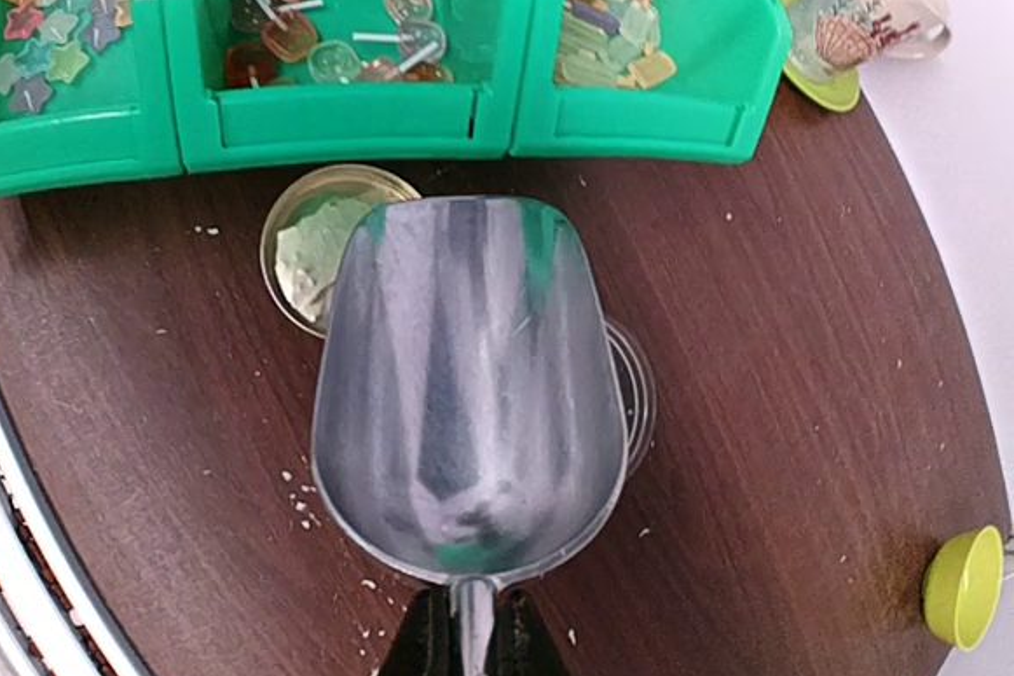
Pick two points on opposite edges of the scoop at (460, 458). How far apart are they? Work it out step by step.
Actual span ~ 5.6 cm
Endpoints: (313, 458), (625, 458)
Span in the image = 625 - 313 = 312 px
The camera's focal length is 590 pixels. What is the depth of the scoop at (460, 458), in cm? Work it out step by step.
Depth = focal length * actual span / span in the image = 590 * 5.6 / 312 = 10.6 cm
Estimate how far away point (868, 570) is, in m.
0.351
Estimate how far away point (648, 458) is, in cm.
30.5
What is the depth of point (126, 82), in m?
0.221
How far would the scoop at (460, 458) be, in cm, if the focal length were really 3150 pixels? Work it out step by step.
Depth = focal length * actual span / span in the image = 3150 * 5.6 / 312 = 56.5 cm
